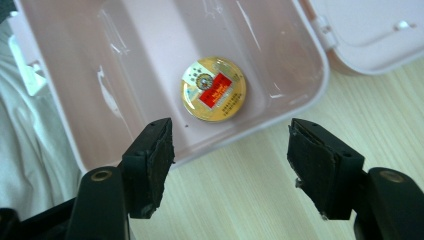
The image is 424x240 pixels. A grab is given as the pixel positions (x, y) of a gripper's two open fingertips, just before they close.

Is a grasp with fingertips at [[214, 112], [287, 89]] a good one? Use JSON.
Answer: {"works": false, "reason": "finger_hits_object"}

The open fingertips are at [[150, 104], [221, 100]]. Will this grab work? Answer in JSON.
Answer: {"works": false, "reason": "finger_hits_object"}

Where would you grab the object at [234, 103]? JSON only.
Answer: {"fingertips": [[173, 94], [252, 89]]}

